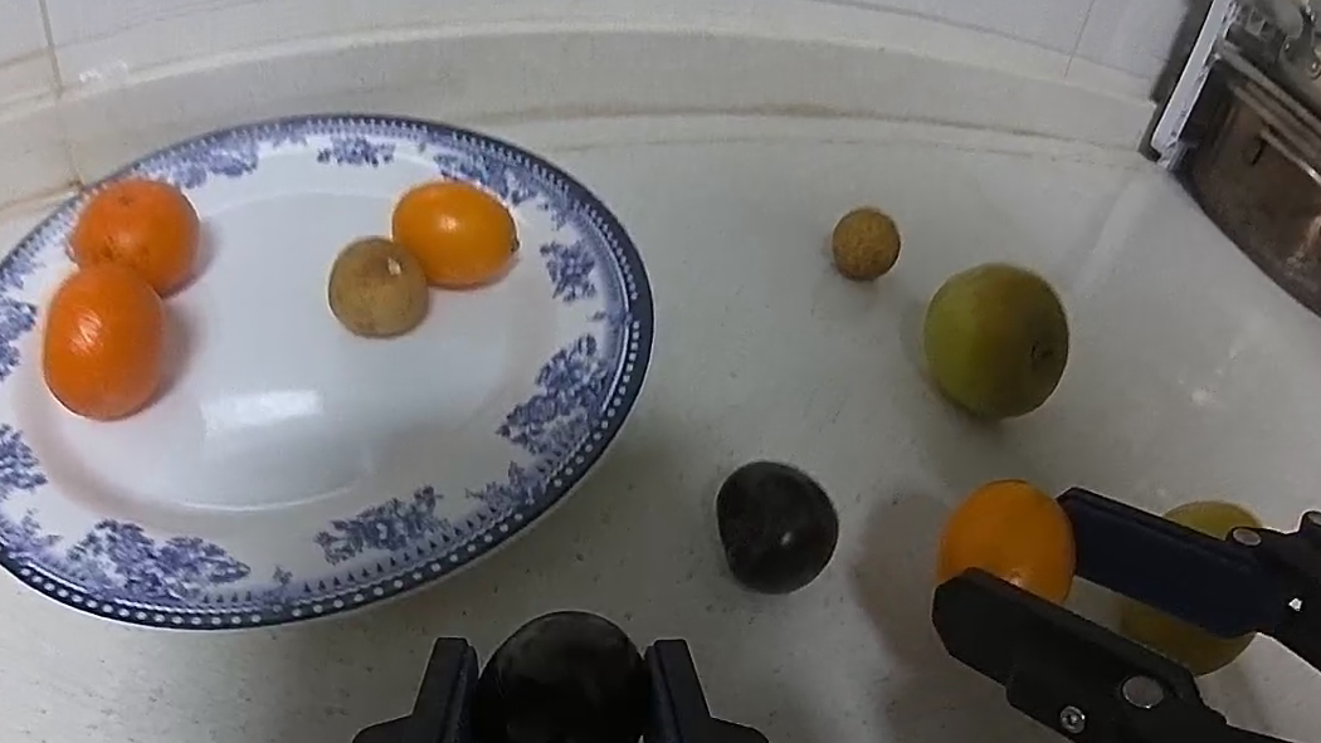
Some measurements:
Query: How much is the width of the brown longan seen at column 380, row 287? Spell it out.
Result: three centimetres
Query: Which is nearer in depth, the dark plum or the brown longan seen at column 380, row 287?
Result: the dark plum
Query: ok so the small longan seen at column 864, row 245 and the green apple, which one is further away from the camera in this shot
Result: the small longan
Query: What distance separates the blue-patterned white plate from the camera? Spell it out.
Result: nineteen centimetres
